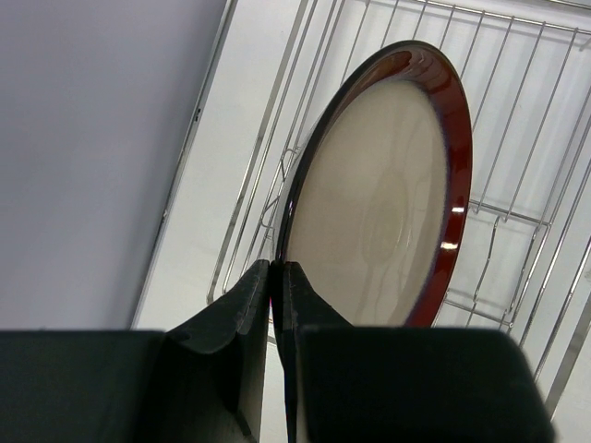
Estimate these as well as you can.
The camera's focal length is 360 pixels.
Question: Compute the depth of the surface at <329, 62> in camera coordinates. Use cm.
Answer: 43.0cm.

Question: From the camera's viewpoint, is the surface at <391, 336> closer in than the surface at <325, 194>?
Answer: Yes.

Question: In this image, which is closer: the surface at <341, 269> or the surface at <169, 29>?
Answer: The surface at <341, 269>.

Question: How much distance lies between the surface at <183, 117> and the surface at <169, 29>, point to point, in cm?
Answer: 10.6cm.

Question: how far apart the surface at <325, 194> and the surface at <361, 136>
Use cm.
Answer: 3.8cm.

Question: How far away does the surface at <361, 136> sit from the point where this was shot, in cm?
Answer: 18.5cm.

